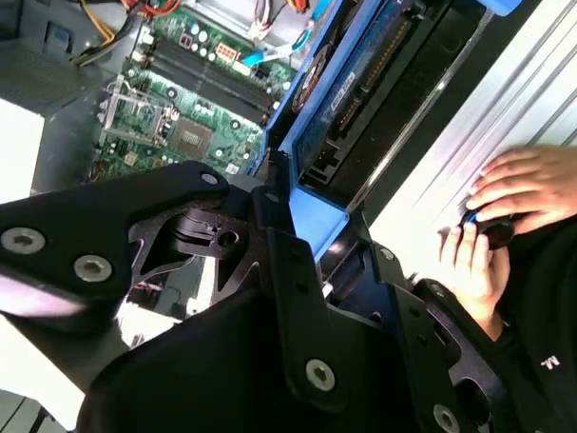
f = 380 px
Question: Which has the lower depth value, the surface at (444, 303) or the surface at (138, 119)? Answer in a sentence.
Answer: Of the surface at (444, 303) and the surface at (138, 119), the camera is closer to the surface at (444, 303).

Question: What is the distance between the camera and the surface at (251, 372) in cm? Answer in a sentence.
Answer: The range from the camera to the surface at (251, 372) is 6.6 cm.

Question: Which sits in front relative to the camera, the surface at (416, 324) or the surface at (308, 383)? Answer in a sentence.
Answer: Comparing the surface at (416, 324) and the surface at (308, 383), the smaller distance from the camera belongs to the surface at (308, 383).

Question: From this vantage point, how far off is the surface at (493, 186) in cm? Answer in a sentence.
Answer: The photo places the surface at (493, 186) at a depth of 44.9 cm.

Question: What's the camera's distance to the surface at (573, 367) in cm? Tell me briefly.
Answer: The depth of the surface at (573, 367) is 51.8 cm.

